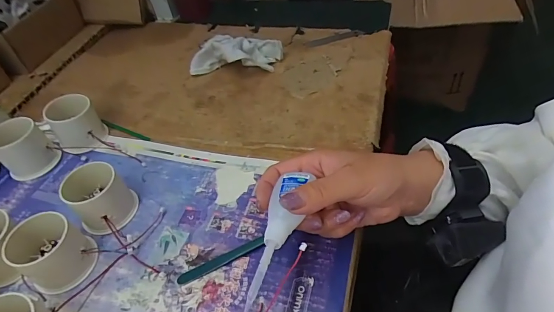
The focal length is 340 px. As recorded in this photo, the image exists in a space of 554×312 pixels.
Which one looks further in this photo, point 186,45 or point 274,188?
point 186,45

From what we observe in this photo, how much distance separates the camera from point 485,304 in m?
0.278

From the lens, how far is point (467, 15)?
3.280ft

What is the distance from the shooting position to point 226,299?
27.9cm

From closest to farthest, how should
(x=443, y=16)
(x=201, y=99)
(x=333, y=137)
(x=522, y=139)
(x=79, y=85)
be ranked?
(x=522, y=139) < (x=333, y=137) < (x=201, y=99) < (x=79, y=85) < (x=443, y=16)

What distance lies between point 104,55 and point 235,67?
0.247 metres

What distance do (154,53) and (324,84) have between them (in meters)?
0.304

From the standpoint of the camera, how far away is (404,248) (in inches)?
14.68

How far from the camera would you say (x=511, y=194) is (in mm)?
287

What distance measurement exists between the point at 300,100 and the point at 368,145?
11.6 cm

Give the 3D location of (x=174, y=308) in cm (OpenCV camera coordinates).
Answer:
(-8.5, 12.5, 27.8)

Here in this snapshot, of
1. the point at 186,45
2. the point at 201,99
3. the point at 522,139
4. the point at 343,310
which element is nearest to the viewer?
the point at 343,310

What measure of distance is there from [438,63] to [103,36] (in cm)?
115.3

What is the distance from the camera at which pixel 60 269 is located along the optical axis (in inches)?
11.98

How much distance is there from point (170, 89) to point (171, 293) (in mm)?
302

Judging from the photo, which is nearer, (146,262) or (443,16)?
(146,262)

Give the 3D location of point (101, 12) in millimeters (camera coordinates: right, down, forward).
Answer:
(-329, -268, 633)

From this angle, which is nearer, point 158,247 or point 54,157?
point 158,247

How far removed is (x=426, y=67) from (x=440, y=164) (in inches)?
45.32

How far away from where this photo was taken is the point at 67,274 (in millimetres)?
304

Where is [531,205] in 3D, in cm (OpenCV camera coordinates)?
(16.1, 3.1, 21.3)

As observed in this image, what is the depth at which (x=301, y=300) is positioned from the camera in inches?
10.75

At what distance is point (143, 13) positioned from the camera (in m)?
0.634
